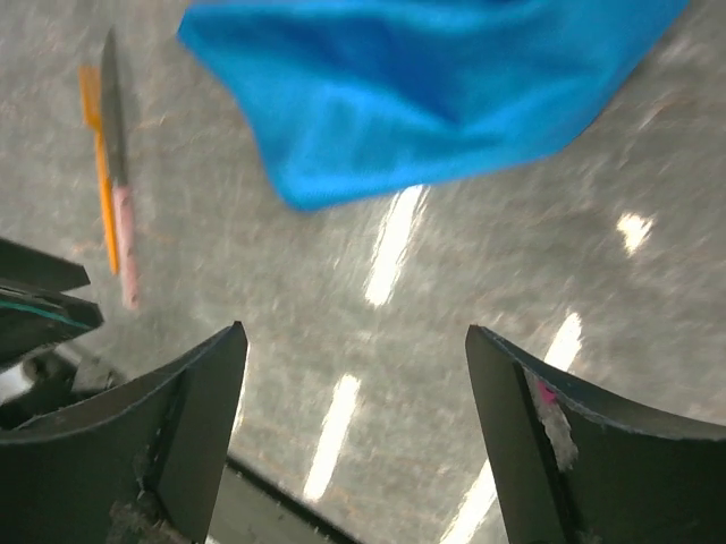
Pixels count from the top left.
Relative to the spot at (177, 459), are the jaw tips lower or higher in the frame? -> In the frame, the jaw tips appear higher than the spot at (177, 459).
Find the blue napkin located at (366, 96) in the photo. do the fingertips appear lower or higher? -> In the photo, the fingertips appear lower than the blue napkin located at (366, 96).
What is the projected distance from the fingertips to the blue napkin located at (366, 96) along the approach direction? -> 154 millimetres or so.
